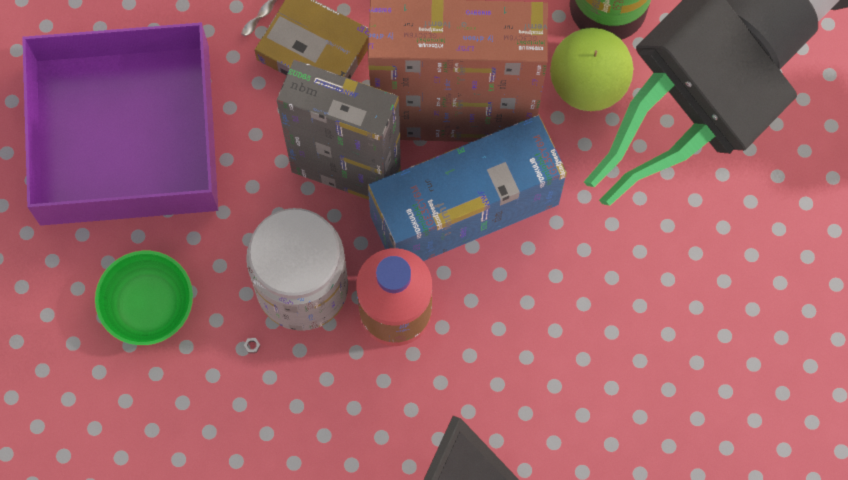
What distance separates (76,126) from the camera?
176.9cm

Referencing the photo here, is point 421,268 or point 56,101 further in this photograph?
point 56,101

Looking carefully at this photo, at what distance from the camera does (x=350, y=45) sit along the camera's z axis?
176.5 centimetres

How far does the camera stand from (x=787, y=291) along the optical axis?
5.671ft

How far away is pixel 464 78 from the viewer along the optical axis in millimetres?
1607

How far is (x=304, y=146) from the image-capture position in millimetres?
1666

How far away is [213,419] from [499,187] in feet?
1.103

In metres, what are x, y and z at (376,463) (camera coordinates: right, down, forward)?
(-0.043, 0.202, 1.683)

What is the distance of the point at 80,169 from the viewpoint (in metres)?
1.757

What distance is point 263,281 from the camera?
5.255 ft

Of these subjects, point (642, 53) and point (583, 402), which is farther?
point (583, 402)

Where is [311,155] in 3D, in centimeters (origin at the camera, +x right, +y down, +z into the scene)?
(-10.2, -7.7, 168.4)

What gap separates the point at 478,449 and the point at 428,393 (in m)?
0.152

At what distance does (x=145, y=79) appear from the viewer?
1.782 meters

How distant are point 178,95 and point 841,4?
0.649m

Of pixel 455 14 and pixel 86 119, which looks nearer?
pixel 455 14

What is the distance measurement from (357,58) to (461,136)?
0.125 metres

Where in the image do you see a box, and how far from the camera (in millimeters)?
(338, 129), 1584 millimeters
